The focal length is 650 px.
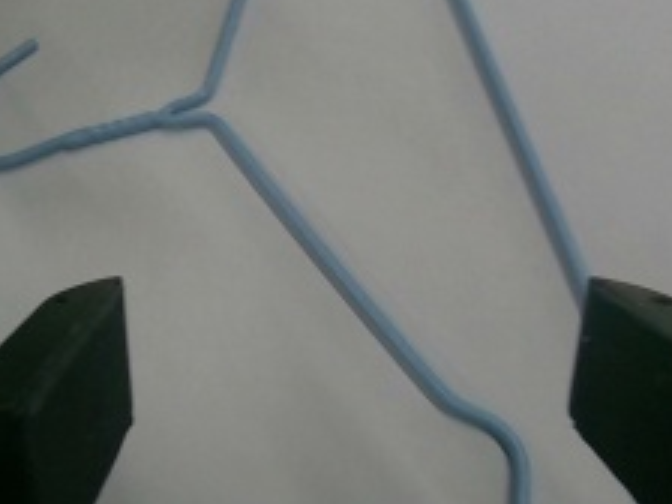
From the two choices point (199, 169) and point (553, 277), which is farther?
point (199, 169)

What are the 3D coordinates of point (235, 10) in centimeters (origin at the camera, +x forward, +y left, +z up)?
(25.7, 4.0, 9.4)

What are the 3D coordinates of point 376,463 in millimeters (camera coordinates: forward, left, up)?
(181, -11, -59)

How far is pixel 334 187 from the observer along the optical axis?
0.221 metres

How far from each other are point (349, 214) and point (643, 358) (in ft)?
0.452

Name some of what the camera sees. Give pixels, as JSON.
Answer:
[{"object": "bent shoulder wire", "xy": [325, 256]}]

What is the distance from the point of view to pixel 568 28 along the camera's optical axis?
24.8cm

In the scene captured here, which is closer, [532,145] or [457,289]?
[457,289]

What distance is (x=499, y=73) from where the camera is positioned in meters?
0.240

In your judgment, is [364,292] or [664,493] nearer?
[664,493]

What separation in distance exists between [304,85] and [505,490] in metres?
0.152

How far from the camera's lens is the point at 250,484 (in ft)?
0.588

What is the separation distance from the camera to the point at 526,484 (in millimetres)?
176

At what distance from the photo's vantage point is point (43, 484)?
0.218 ft

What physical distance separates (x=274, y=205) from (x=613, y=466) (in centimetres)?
14.6

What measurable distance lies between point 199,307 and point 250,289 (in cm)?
1.7

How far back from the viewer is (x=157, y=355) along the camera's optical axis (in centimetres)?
19.7

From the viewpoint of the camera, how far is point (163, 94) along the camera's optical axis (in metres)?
0.242
